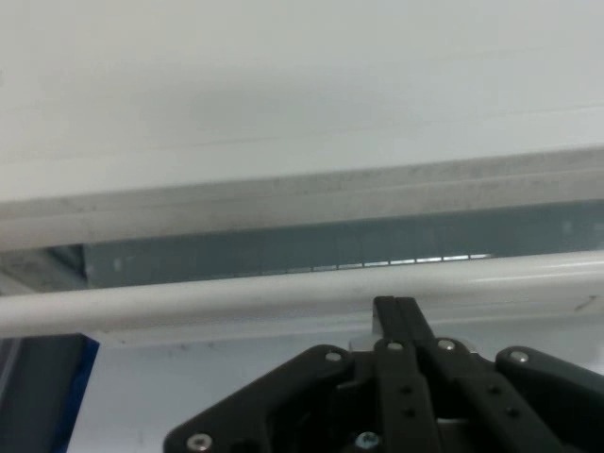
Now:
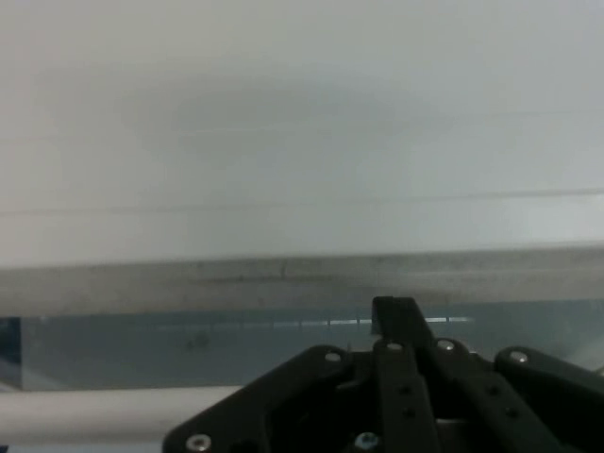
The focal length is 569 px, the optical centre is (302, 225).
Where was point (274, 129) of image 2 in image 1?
[322, 75]
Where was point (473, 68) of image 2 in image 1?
[480, 16]
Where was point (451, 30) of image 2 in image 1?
out of view
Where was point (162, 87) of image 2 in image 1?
[230, 47]
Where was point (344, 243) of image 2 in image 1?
[384, 158]
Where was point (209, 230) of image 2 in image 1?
[278, 155]
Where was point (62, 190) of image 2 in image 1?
[162, 131]
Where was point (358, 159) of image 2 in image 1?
[391, 94]
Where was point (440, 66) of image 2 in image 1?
[453, 16]
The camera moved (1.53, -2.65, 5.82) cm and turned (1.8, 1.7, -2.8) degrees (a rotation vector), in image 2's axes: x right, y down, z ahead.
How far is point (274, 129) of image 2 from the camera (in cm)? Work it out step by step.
In image 1: (322, 75)
Lens distortion: small
With the camera's turn undone = (322, 75) rotated by (-1.8, -1.7, 2.8) degrees = (312, 95)
Shift in x = 312 - 274 = 38 px
Pixels from centre = 312 - 302 = 10 px
Depth = (focal length * move right - pixels from centre * move ahead) / shift = (569 * 1.53 - 10 * 5.82) / 38 = (870.57 - 58.2) / 38 = 812.37 / 38 = 21.4 cm
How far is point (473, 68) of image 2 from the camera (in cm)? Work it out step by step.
In image 1: (480, 16)
Lens distortion: small
With the camera's turn undone = (480, 16) rotated by (-1.8, -1.7, 2.8) degrees = (469, 46)
Shift in y = 46 - 68 = -22 px
Pixels from centre = 46 - 225 = -179 px
Depth = (focal length * move down - pixels from centre * move ahead) / shift = (569 * (-2.65) - (-179) * 5.82) / (-22) = (-1507.85 - (-1041.78)) / (-22) = -466.07 / (-22) = 21.2 cm
